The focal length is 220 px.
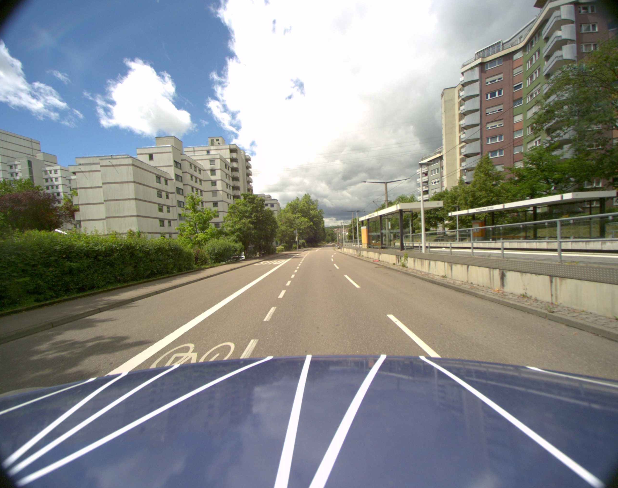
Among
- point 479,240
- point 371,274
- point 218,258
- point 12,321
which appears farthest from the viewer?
point 479,240

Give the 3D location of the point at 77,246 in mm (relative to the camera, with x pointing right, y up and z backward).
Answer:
(-7674, -93, -7310)

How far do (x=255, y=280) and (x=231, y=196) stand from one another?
195 feet

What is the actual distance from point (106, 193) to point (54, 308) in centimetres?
4053

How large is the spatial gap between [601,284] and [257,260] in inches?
886

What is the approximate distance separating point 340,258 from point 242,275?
1250 cm

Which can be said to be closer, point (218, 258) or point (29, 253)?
point (29, 253)

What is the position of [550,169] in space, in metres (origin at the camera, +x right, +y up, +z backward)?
(30.50, 9.35, -27.72)

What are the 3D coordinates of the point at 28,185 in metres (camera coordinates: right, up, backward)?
(-54.14, 11.22, -42.70)

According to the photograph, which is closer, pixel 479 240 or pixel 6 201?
pixel 479 240

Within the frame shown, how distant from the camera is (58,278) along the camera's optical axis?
6613mm

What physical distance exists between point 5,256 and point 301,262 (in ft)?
52.6

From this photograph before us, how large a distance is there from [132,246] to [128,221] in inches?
1383

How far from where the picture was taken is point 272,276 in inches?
469

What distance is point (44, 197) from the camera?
130 feet

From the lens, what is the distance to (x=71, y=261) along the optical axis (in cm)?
699

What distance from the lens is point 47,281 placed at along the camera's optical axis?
6384 mm

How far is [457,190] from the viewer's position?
34.5 meters

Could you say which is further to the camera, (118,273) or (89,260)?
(118,273)

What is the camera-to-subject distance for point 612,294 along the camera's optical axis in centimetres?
355

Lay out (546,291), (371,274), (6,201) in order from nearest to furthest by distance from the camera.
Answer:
1. (546,291)
2. (371,274)
3. (6,201)

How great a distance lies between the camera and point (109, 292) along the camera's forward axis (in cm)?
800

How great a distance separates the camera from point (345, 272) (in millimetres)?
12319
